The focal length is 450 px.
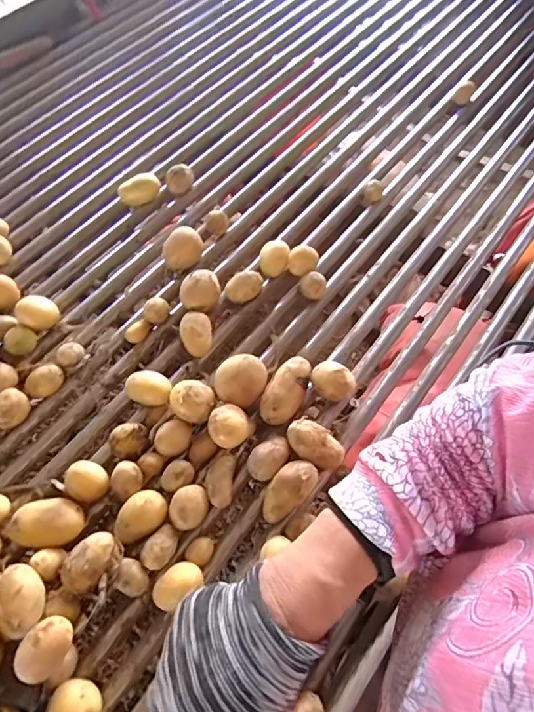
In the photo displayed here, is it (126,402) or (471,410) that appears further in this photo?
(126,402)

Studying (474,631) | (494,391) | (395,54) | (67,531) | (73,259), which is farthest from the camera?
(395,54)

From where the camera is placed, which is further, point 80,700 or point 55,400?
point 55,400

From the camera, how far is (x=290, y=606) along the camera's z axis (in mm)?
267

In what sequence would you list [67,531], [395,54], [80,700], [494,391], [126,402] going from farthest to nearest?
1. [395,54]
2. [126,402]
3. [67,531]
4. [80,700]
5. [494,391]

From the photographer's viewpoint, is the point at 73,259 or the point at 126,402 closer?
the point at 126,402

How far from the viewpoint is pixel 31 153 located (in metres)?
0.725

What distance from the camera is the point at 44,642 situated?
0.349 meters

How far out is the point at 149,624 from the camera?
0.401 metres

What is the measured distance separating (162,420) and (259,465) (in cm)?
11.4

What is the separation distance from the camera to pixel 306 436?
0.439 m

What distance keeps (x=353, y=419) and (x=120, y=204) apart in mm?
427

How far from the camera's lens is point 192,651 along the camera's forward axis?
0.268 metres

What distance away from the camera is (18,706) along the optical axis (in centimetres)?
35.6

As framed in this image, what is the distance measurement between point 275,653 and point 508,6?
1065mm

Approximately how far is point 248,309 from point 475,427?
32.7 cm

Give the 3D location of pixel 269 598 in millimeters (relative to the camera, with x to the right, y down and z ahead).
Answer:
(1, 147, 274)

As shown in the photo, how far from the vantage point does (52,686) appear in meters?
0.370

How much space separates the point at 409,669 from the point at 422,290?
404mm

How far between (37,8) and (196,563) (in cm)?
93.0

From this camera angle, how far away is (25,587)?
1.215 feet

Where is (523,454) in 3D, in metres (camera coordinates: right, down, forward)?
(0.143, 0.055, 0.254)

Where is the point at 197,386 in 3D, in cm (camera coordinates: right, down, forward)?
(-7.0, 3.1, 46.0)
